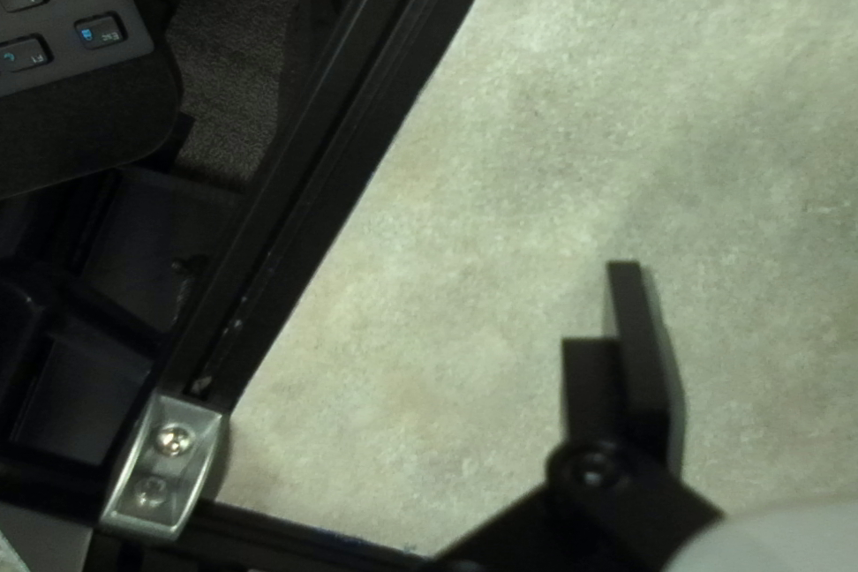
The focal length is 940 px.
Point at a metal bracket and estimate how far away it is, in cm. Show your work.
Location: (161, 471)
Opposite edges: (138, 536), (189, 401)
Apparent size = sqrt((189 - 138)^2 + (536 - 401)^2) = 144 px
Actual size: about 3.5 cm
Depth = focal length * actual size / apparent size = 940 * 3.5 / 144 = 22.8 cm
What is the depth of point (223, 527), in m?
0.25
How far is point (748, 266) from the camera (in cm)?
24.8
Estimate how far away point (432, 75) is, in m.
0.20
